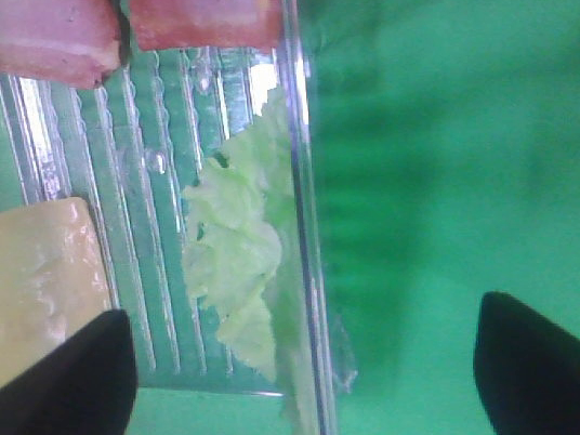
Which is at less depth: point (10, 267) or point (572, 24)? point (572, 24)
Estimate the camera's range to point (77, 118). approximately 19.6 cm
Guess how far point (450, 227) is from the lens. approximately 17.5 cm
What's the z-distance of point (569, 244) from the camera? approximately 16.7 cm
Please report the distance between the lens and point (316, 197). approximately 18.3 cm
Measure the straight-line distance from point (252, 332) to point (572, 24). approximately 14.1 cm
